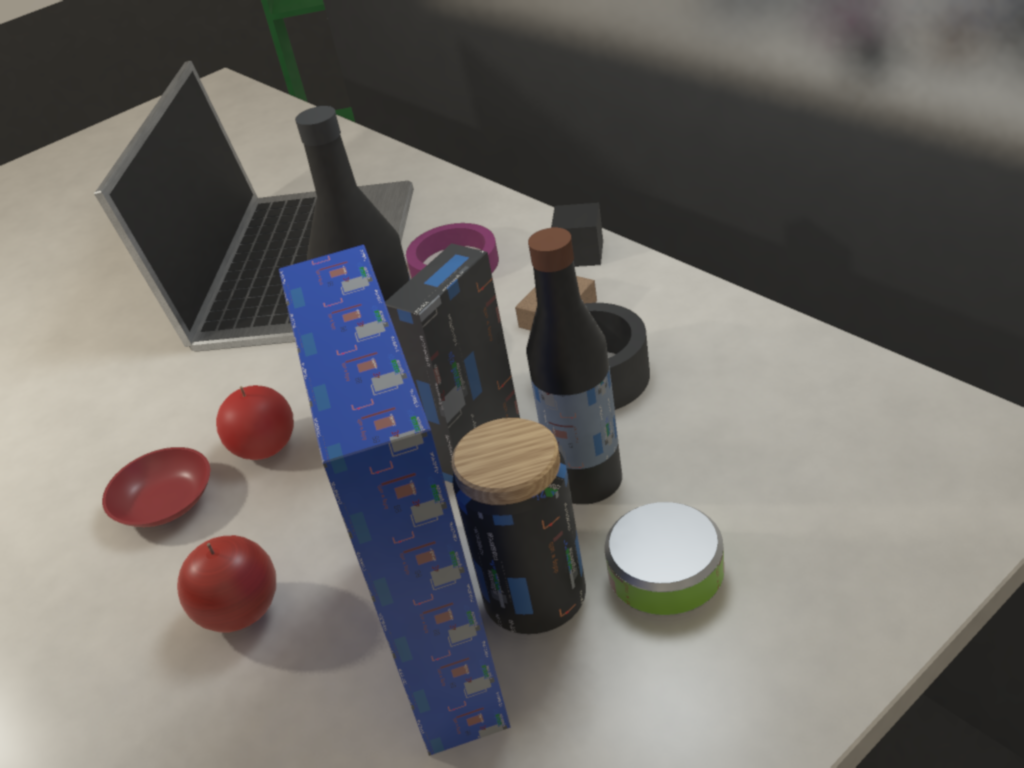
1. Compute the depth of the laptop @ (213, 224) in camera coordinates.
About 1.206 m from the camera.
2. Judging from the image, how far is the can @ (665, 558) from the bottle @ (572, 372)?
Straight line: 0.148 m.
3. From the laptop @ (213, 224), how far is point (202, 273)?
That's roughly 0.076 m.
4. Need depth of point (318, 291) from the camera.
Approximately 0.664 m.
